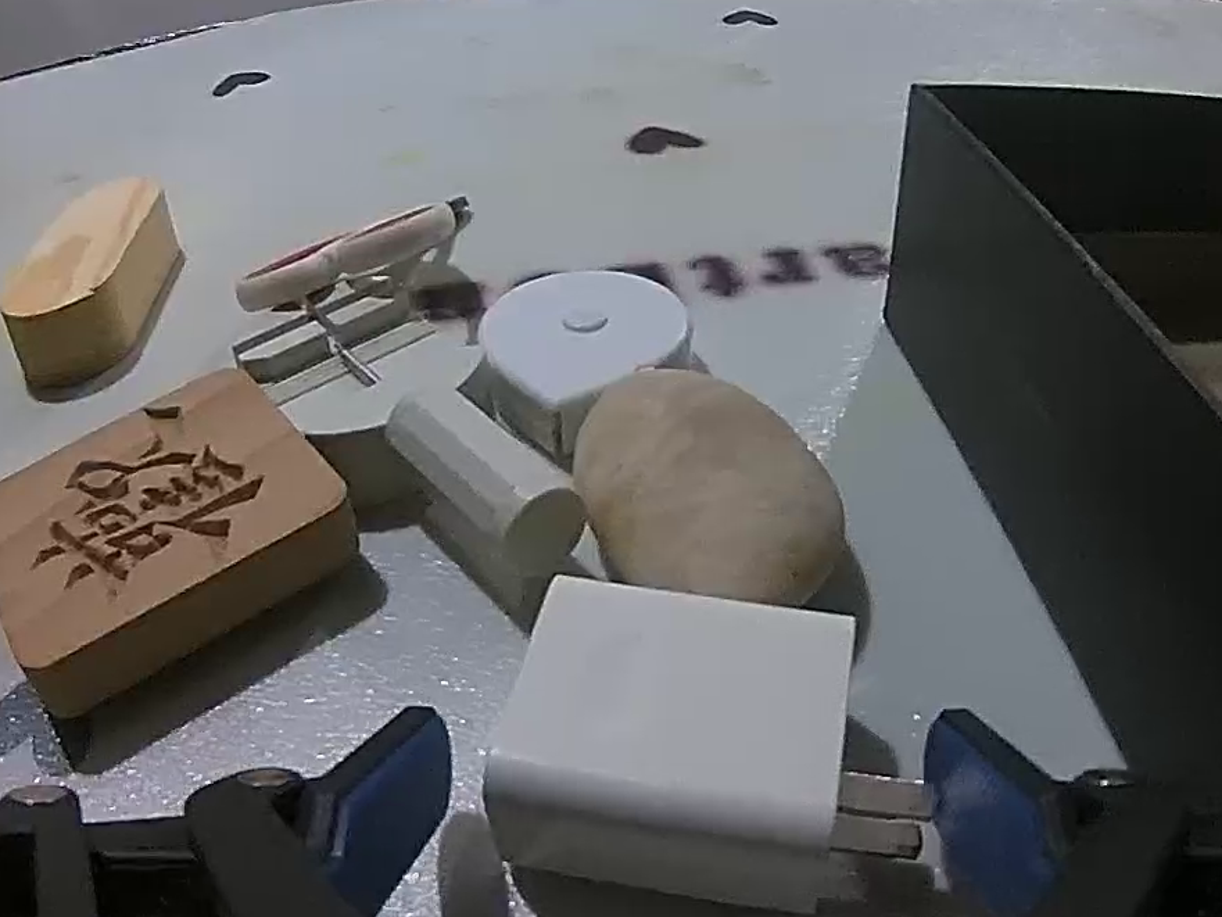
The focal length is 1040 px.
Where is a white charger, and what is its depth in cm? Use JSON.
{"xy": [672, 735], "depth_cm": 14.6}
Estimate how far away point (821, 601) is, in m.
0.20
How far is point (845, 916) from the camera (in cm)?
15.3
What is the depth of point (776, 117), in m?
0.39
